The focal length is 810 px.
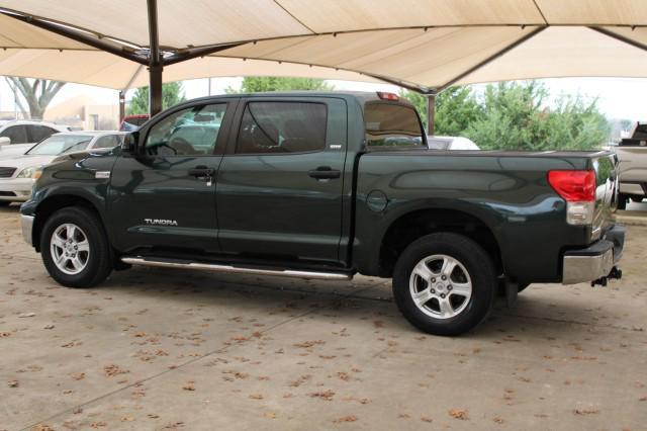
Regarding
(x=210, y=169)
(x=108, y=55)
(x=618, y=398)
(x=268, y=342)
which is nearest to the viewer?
(x=618, y=398)

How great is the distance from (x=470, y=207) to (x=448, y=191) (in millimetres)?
211

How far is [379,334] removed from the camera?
6.50m

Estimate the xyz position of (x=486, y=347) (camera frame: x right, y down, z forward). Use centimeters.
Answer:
(123, 100, 612)

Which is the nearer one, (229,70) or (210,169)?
(210,169)

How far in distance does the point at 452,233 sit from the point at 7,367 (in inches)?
134

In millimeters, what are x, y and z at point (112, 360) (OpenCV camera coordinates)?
(-1448, 996, 5570)

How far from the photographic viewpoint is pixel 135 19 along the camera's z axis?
1723 cm

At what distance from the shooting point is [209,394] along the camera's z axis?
487 cm

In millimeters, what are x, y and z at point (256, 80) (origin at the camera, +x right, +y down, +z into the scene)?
(-5043, -10124, 60844)

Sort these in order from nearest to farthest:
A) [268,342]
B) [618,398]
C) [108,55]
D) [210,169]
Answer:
[618,398], [268,342], [210,169], [108,55]

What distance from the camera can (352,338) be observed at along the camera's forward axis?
6352 millimetres

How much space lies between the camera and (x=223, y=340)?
6195mm

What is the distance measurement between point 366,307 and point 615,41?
13894 mm

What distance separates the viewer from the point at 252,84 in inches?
2408

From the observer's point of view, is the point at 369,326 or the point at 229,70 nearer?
the point at 369,326

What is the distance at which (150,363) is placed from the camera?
5.51 metres

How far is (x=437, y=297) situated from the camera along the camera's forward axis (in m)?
6.40

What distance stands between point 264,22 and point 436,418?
13.6 metres

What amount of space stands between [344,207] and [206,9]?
10.7 meters

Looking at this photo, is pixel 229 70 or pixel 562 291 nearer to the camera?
pixel 562 291

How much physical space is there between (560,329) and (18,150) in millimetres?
13913

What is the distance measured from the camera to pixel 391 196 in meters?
6.45
